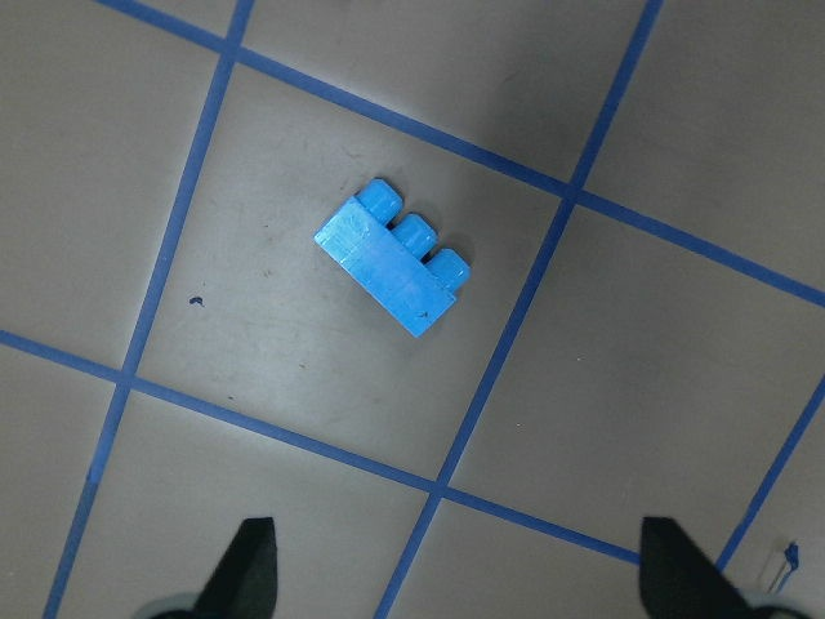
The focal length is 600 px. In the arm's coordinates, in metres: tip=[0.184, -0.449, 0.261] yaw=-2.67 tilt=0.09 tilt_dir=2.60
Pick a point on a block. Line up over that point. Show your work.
Block: pixel (382, 257)
Where the gripper would land: (418, 329)
Gap right in the picture ≈ -0.022 m
Gap up in the picture ≈ 0.048 m
Picture right, in the arm's axes = (cos(yaw), sin(yaw)) = (cos(-2.67), sin(-2.67)) = (-0.891, -0.454)
Picture up, in the arm's axes = (-sin(yaw), cos(yaw)) = (0.454, -0.891)
Move = gap right × picture right + gap up × picture up = -0.022 × (-0.891, -0.454) + 0.048 × (0.454, -0.891) = (0.041, -0.033) m
New position = tip + move = (0.184, -0.449) + (0.041, -0.033) = (0.225, -0.482) m
Distance to move = √(0.041² + (-0.033)²) = 0.053 m
Lined up to begin with (within 0.02 m)? 0.053 ≥ 0.02, so no
